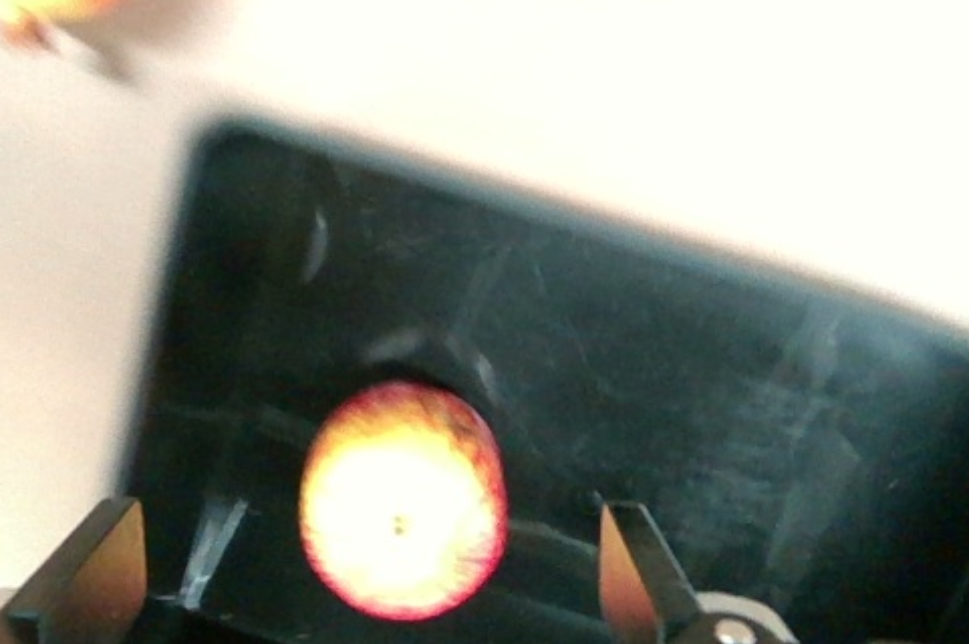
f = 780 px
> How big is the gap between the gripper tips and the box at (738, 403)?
It's 19.1 cm.
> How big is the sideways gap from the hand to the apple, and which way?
Best guess: 0.3 cm to the right.
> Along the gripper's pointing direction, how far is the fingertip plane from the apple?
Roughly 8.5 cm ahead of the tips.
